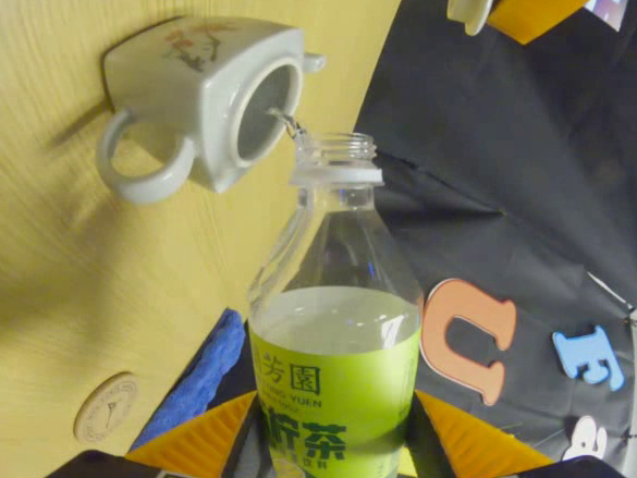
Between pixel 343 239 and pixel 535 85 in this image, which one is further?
pixel 535 85

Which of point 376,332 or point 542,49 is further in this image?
point 542,49

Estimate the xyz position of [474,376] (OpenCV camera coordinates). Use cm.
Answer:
(35.6, 36.2, 69.1)

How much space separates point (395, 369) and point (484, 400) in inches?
30.06

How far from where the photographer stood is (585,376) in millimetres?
786

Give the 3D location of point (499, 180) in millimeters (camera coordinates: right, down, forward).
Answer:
(521, -197, 899)

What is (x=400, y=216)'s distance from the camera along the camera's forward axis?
89.7 cm

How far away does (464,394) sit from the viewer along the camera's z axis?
2.151 feet

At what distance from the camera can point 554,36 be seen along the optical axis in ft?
2.47

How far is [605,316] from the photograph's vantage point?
978 millimetres

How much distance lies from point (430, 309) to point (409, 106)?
1.929ft

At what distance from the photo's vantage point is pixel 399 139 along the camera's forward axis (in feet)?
2.93

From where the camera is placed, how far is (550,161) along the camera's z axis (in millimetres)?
854

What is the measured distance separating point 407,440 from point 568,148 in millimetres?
1140

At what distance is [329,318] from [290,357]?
1.8cm

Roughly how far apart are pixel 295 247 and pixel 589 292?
1380 mm

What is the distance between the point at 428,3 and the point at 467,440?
1182 mm

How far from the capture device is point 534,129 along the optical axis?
2.812 feet

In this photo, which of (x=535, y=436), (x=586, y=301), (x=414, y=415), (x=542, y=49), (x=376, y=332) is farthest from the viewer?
(x=586, y=301)

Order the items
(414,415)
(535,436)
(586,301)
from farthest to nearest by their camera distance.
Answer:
(586,301)
(535,436)
(414,415)

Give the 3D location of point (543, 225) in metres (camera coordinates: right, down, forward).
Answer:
(0.740, -0.053, 0.975)

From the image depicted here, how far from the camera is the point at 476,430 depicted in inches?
3.66

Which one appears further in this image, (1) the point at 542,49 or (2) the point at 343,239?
(1) the point at 542,49
